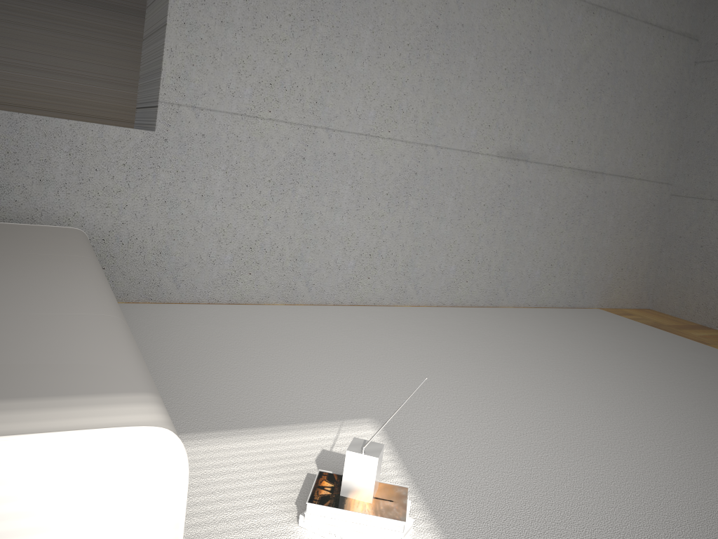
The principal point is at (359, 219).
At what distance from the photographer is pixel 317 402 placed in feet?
8.38

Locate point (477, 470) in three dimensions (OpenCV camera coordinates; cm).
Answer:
(41, 87, 215)

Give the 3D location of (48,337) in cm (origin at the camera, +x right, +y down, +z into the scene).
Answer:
(-69, 26, 138)

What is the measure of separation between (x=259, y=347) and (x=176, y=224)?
102 centimetres

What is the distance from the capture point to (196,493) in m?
1.78

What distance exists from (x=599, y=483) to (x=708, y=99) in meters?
4.50

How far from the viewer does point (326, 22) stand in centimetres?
396

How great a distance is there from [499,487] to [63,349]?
145cm

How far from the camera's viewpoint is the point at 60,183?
11.1ft

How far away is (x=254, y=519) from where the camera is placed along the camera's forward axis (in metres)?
1.69

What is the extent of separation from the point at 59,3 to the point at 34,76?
0.85 meters

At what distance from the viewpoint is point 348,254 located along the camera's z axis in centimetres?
429

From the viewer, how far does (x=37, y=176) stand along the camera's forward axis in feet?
10.9

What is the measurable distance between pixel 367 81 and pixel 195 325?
1.94 metres

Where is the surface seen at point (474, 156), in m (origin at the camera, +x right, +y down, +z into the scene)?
(0.87, -0.48, 4.66)

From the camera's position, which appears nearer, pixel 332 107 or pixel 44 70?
pixel 332 107

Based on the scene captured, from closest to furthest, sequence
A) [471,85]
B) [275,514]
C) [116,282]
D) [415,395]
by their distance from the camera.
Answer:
[275,514] → [415,395] → [116,282] → [471,85]

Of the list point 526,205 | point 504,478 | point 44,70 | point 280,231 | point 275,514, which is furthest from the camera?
point 44,70

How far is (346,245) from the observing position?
4.27 meters

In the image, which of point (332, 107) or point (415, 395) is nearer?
point (415, 395)

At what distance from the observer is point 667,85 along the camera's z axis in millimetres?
5535

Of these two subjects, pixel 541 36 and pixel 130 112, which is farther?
pixel 130 112

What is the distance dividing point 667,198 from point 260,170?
13.0ft
